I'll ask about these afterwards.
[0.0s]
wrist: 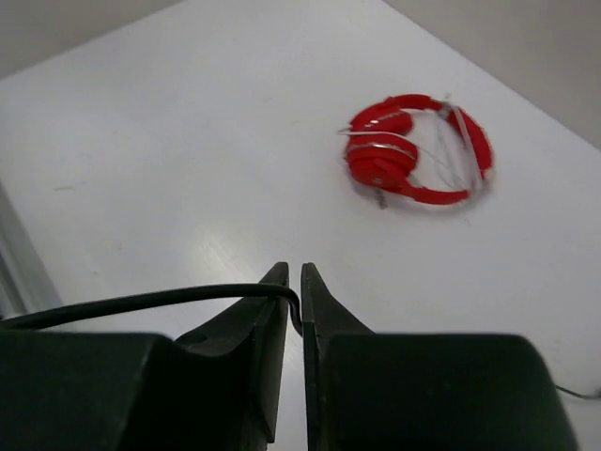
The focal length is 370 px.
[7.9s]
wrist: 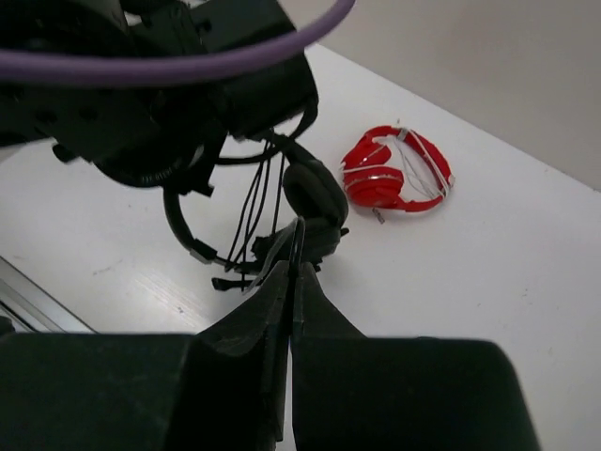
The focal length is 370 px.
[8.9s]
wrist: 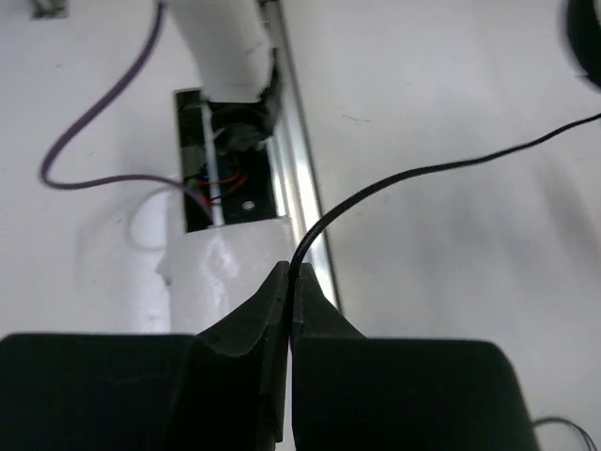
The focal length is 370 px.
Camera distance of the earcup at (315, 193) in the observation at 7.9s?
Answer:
About 0.390 m
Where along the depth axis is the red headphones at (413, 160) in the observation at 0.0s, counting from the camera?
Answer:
About 0.448 m
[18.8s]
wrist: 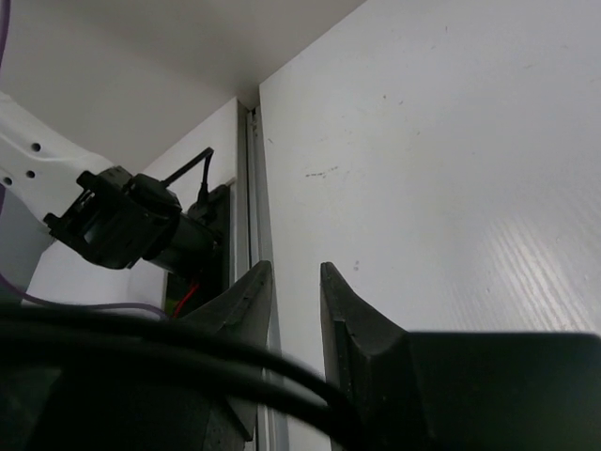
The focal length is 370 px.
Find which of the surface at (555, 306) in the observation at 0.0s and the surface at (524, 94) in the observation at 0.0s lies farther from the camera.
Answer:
The surface at (524, 94) in the observation at 0.0s
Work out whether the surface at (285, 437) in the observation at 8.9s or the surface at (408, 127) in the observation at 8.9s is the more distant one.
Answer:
The surface at (408, 127) in the observation at 8.9s
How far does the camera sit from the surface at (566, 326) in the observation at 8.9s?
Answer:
About 0.444 m
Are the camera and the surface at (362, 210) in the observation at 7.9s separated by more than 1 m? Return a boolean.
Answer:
False
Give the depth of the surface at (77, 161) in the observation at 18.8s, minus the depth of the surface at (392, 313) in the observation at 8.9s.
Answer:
-0.132 m
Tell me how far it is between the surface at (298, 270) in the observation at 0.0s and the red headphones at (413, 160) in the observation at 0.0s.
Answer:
About 0.357 m
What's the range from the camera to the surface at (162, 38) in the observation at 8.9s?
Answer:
About 0.526 m
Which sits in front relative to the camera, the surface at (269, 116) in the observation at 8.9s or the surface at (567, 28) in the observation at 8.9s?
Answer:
The surface at (567, 28) in the observation at 8.9s
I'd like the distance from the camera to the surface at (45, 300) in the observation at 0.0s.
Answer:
About 0.422 m
